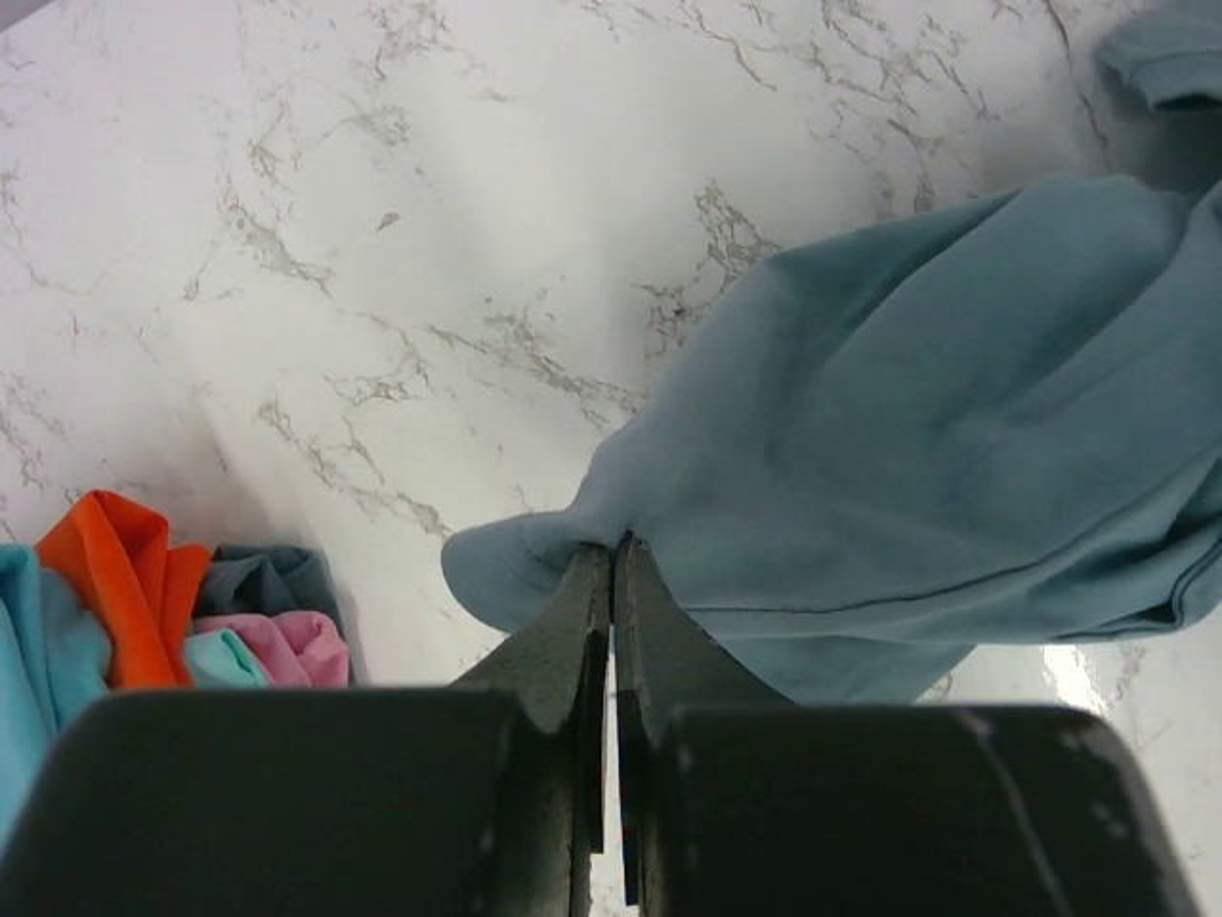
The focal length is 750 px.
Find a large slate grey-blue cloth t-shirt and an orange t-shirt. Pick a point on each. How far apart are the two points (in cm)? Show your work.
Large slate grey-blue cloth t-shirt: at (930, 440), depth ~ 20.9 cm
Orange t-shirt: at (138, 581), depth ~ 31.2 cm
Offset across the image ~ 29.6 cm
Depth offset = 31.2 - 20.9 = 10.3 cm
Distance = sqrt(offset across the image**2 + depth offset**2) = sqrt(29.6**2 + 10.3**2) = 31.3 cm
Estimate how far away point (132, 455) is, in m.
0.388
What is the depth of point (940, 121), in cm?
31.0
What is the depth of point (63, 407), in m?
0.392
